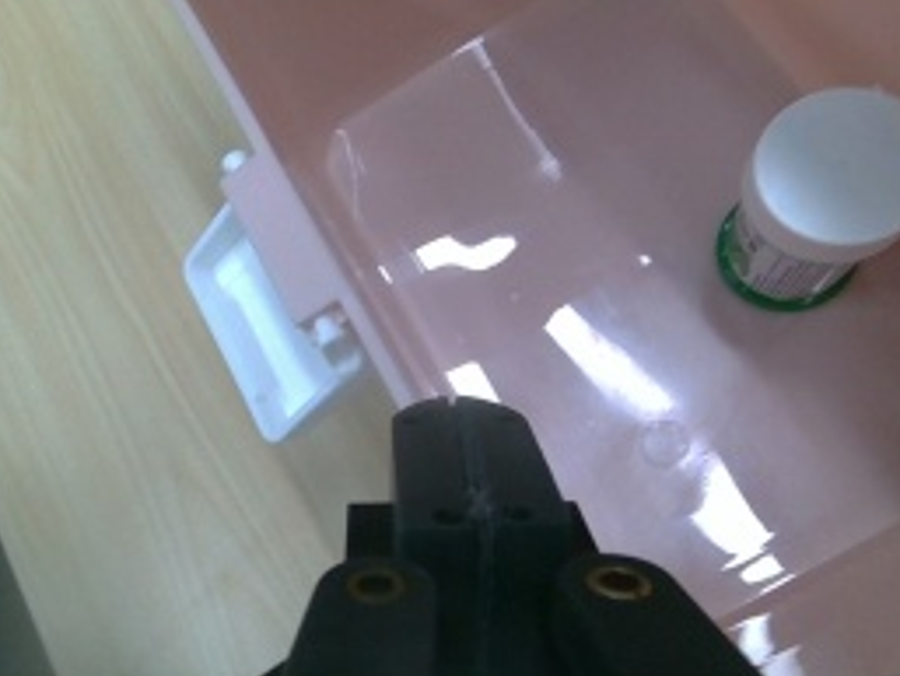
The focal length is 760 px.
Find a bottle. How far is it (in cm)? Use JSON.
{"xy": [845, 166], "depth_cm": 17.8}
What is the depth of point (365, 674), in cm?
6.2
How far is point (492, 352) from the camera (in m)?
0.245
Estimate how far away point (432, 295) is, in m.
0.253
